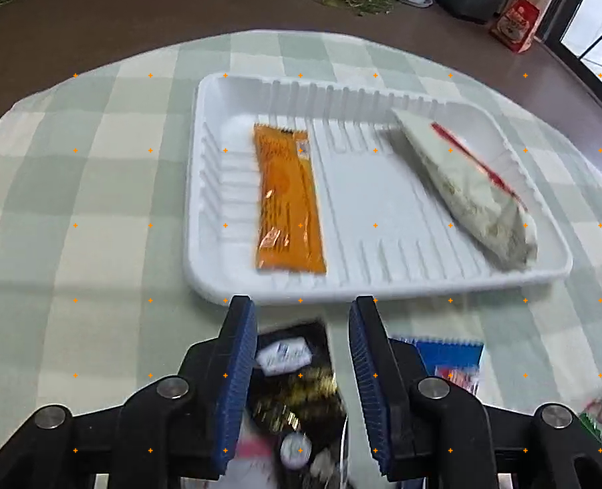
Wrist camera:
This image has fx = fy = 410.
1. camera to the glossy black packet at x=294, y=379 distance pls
around 190 millimeters
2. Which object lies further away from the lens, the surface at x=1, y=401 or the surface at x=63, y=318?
the surface at x=63, y=318
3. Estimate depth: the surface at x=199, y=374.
around 86 millimeters
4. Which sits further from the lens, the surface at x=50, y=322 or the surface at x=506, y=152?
the surface at x=506, y=152
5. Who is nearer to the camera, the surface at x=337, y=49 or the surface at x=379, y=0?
the surface at x=337, y=49
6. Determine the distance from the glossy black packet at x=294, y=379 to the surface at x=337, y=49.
around 388 millimeters
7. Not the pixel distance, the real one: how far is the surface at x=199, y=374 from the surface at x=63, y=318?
around 162 millimeters
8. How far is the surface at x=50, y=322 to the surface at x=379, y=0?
around 2138 millimeters
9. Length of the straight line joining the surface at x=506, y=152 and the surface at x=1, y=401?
around 423 millimeters
